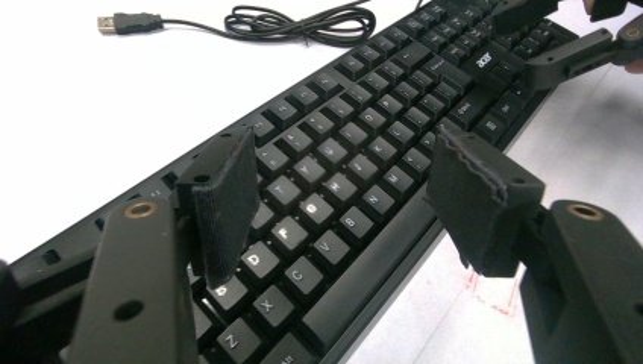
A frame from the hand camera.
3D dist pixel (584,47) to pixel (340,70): 14.2 cm
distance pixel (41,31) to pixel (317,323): 29.0 cm
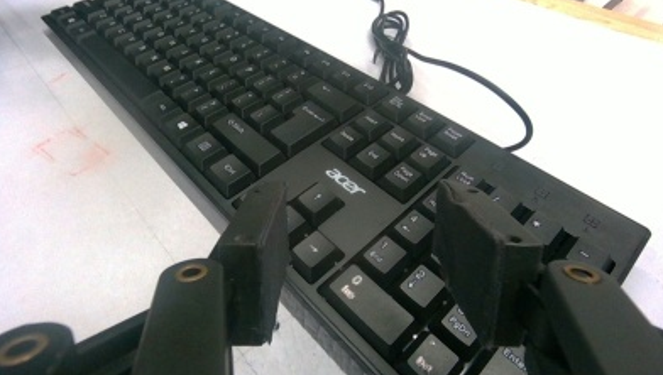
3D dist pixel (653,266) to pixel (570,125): 10.4 cm
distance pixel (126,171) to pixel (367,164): 13.9 cm
